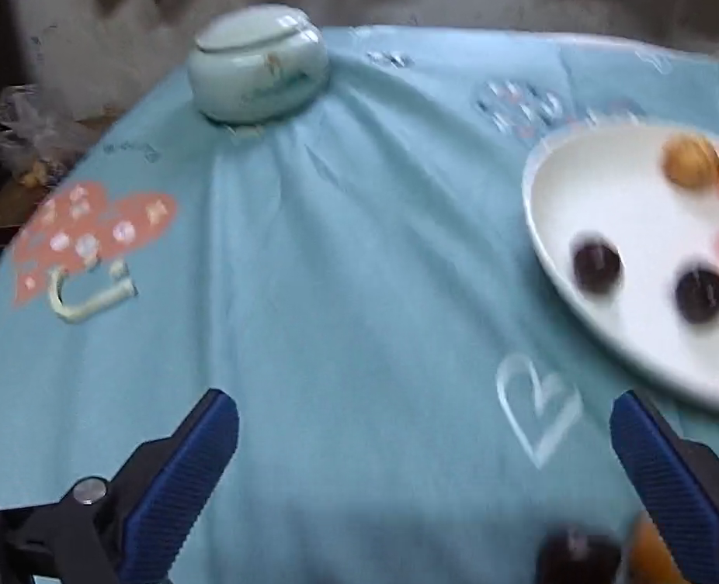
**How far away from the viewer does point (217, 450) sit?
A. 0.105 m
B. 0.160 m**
A

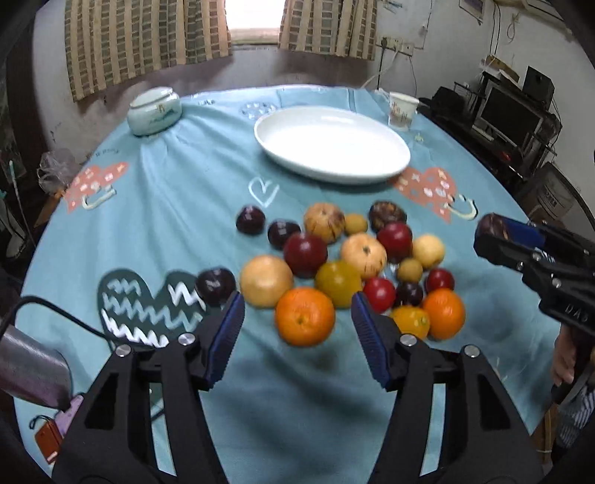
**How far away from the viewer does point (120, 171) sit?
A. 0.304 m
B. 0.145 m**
A

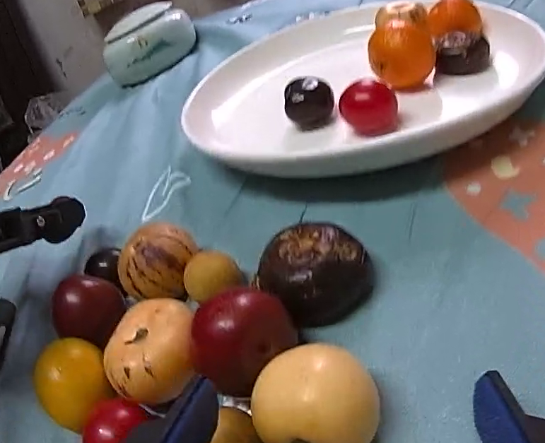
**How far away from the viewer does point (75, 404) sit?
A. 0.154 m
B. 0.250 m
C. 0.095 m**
A

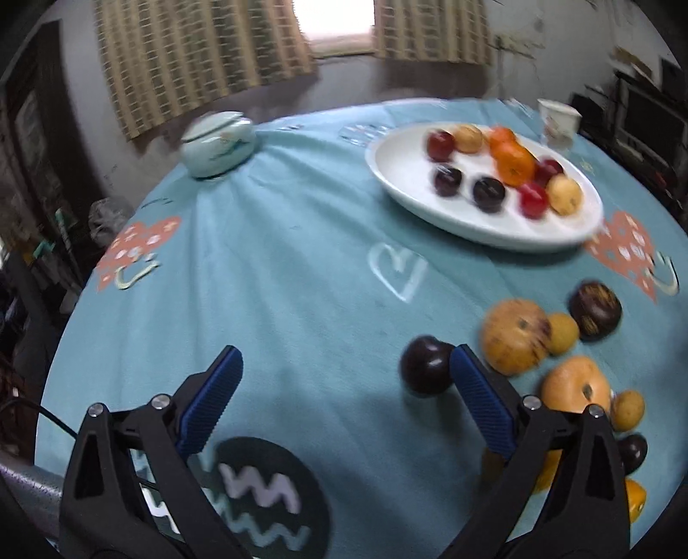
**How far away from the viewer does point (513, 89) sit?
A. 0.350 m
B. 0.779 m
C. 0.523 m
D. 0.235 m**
B

